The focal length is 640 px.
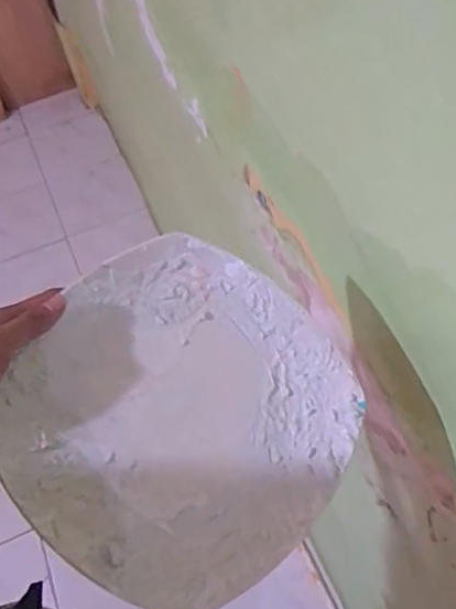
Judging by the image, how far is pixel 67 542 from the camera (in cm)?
40.8

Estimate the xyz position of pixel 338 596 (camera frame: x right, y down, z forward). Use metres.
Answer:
(0.240, 0.632, 1.372)

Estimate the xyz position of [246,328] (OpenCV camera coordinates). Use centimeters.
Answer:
(1.4, 1.8, 49.1)

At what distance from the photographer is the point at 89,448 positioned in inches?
17.47

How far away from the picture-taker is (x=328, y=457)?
0.452 metres

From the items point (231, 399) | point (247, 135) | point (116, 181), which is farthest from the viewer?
point (116, 181)

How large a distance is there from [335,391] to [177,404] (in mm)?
117

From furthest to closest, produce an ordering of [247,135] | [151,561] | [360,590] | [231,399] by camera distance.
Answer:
1. [360,590]
2. [247,135]
3. [231,399]
4. [151,561]

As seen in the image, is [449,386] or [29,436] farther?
[449,386]

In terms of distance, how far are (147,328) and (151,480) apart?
11.1 centimetres

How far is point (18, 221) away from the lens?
2377mm

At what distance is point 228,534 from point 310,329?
0.160m

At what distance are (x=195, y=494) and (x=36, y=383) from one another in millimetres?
134

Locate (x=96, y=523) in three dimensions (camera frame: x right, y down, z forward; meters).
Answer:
(-0.086, 0.143, 0.422)

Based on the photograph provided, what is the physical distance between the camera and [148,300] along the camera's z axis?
48.3 centimetres

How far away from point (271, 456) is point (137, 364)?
11.9cm

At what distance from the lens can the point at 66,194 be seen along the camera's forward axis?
2.317m

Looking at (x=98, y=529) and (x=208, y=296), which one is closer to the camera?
(x=98, y=529)

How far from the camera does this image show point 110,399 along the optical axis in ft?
1.515

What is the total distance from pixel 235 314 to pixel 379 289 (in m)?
0.138

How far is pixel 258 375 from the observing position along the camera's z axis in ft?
1.575

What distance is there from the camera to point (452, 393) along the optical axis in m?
0.507

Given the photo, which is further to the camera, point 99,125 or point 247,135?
point 99,125
